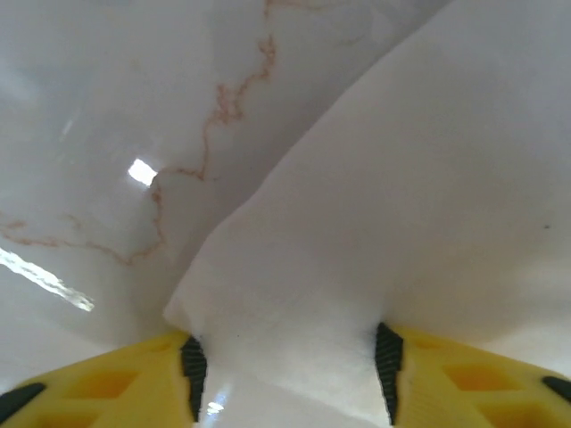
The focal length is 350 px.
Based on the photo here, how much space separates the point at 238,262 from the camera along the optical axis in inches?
3.20

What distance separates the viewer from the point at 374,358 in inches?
3.67

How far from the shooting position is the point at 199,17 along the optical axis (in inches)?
2.41

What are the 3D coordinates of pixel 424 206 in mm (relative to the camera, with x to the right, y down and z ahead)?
(30, -2, 75)

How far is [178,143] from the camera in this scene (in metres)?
0.070

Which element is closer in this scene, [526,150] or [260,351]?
[526,150]

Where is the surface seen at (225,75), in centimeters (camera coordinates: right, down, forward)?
(-1.1, -2.6, 6.5)

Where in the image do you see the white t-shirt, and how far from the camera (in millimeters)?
[357, 233], 78 millimeters

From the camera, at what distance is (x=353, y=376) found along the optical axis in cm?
9.6

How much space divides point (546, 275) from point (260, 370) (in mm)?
76

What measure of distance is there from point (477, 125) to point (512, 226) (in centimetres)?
2.6

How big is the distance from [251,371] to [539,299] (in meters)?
0.076

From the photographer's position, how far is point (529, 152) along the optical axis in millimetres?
70

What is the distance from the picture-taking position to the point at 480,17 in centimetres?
6.1

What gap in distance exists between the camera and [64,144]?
7.0 centimetres

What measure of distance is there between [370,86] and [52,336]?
99 mm

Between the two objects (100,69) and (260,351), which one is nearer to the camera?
(100,69)
